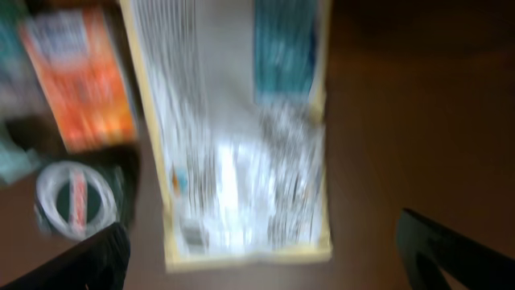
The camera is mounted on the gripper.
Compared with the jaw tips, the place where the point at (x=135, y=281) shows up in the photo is lower.
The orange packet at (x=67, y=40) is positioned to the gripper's left.
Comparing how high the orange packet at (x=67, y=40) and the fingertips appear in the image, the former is higher.
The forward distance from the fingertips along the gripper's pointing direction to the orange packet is 95 mm.
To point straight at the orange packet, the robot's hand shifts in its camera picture up.
